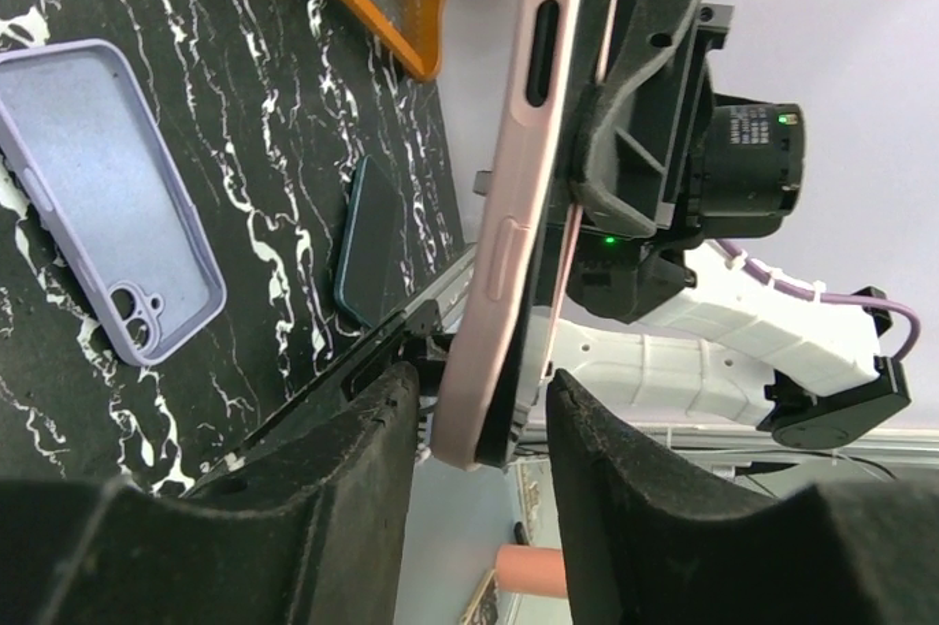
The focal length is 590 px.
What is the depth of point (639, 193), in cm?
21.0
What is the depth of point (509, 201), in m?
0.123
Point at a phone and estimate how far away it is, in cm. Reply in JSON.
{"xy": [372, 290], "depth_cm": 52.7}
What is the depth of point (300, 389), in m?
0.433
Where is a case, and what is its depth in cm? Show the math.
Pixel: (58, 97)
Opposite edges: (34, 49), (187, 339)
Span in the image = √((187 − 34)² + (339 − 49)²) = 328 px
Actual span ≈ 15.1 cm
Distance from the camera = focal length × actual span / span in the image = 590 × 15.1 / 328 = 27.2 cm
